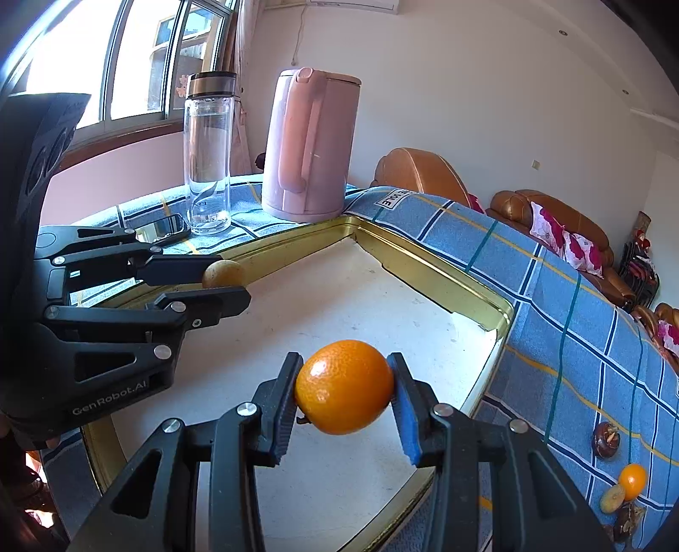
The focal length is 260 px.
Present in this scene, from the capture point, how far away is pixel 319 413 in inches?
3.34

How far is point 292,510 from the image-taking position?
0.094 metres

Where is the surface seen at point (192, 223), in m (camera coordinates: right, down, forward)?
(-0.203, -0.094, 0.303)

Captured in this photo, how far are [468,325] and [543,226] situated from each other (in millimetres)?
2277

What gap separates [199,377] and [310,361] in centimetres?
9.8

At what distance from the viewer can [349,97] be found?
11.12 inches

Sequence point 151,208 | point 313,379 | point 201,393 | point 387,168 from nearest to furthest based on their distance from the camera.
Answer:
point 313,379 → point 201,393 → point 151,208 → point 387,168

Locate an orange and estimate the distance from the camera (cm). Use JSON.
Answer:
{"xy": [345, 387], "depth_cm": 8.6}

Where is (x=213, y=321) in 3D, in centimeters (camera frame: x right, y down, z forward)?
(-6.5, 1.4, 12.0)

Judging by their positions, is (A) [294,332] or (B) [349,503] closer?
(B) [349,503]

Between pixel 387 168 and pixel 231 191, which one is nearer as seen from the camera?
pixel 231 191

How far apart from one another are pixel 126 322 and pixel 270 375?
102 millimetres

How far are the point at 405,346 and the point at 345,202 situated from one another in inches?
12.47

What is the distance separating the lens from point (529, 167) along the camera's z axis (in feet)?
6.326

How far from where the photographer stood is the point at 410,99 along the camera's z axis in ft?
5.809

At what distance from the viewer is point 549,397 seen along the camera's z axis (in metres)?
0.170

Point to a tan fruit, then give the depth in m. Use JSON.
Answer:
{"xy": [224, 274], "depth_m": 0.137}

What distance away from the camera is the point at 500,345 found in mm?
155

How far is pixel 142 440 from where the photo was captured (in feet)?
0.324
